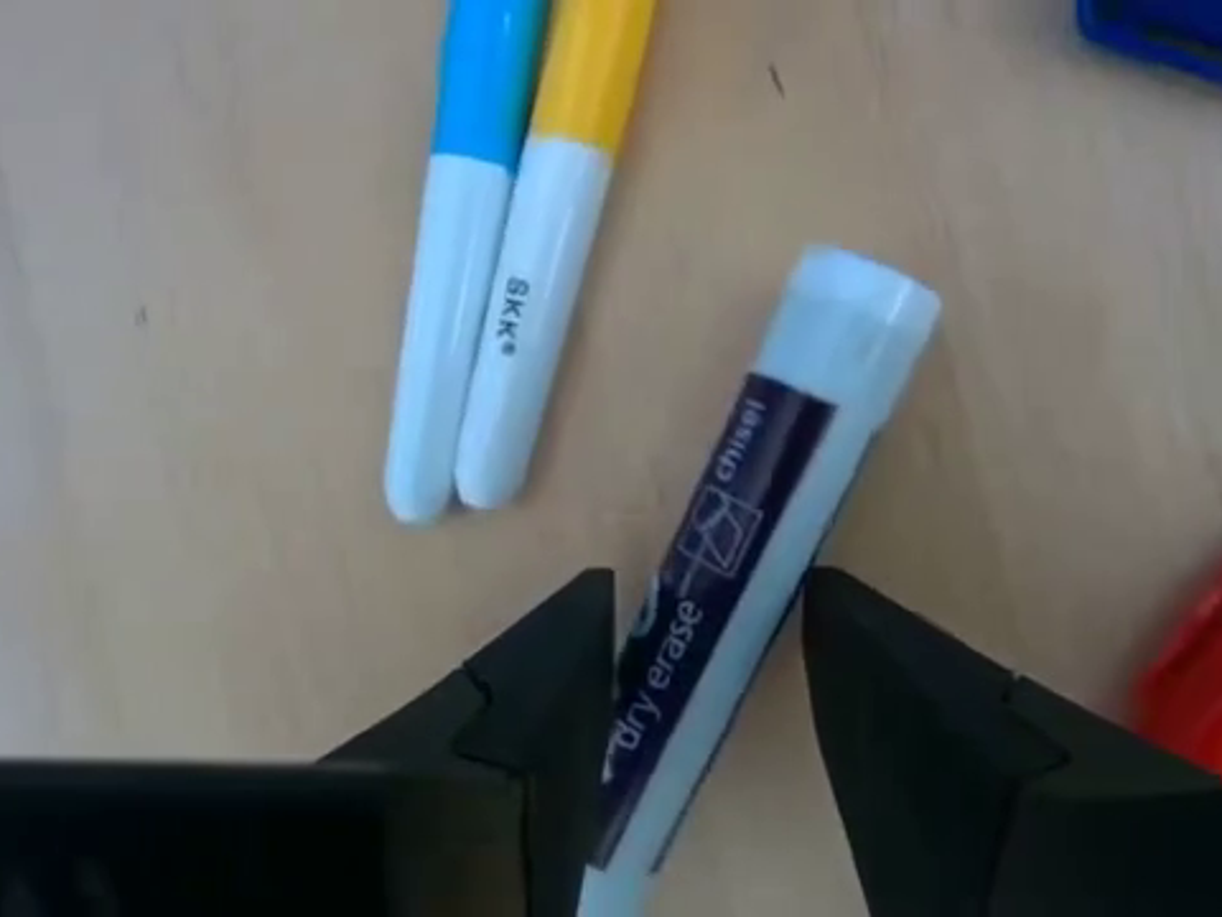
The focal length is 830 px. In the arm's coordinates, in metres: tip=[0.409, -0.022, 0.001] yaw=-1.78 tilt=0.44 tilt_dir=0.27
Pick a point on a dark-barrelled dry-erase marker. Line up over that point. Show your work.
Dark-barrelled dry-erase marker: pixel (744, 548)
Going straight down, the gripper lands at: (712, 609)
Offset right in the image ≈ 0.006 m
Offset up in the image ≈ 0.009 m
Image right, in the arm's axes = (cos(yaw), sin(yaw)) = (cos(-1.78), sin(-1.78)) = (-0.208, -0.978)
Image up, in the arm's axes = (-sin(yaw), cos(yaw)) = (0.978, -0.208)
Move = offset right × image right + offset up × image up = 0.006 × (-0.208, -0.978) + 0.009 × (0.978, -0.208) = (0.008, -0.008) m
Goal = tip + move = (0.409, -0.022) + (0.008, -0.008) = (0.417, -0.030) m
Distance to move = √(0.008² + (-0.008)²) = 0.011 m
Lined up before moving (within 0.02 m)? 0.011 < 0.02, so yes
